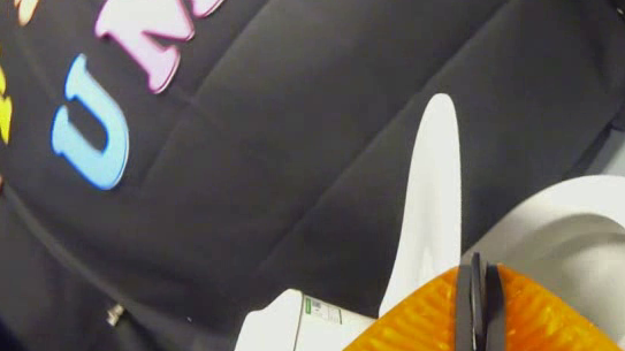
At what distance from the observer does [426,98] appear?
674 millimetres

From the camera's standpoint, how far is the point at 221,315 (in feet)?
3.655

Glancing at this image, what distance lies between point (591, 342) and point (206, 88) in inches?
30.94

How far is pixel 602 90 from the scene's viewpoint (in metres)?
0.607

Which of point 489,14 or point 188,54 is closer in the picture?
point 489,14

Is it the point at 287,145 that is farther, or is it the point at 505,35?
the point at 287,145

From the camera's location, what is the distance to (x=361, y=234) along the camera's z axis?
839mm

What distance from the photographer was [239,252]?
0.944m

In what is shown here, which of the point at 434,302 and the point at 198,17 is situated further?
the point at 198,17

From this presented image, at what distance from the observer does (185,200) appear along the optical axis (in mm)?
907

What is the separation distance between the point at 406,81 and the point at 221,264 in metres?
0.714

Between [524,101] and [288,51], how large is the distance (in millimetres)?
482

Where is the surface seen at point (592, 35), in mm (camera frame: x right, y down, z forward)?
(557, -333, 565)

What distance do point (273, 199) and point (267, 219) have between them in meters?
0.063

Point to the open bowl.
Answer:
[591, 265]

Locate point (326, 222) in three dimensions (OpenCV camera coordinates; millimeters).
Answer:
(26, 118, 841)

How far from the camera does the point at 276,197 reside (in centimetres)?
83.6

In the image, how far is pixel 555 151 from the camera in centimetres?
68.1
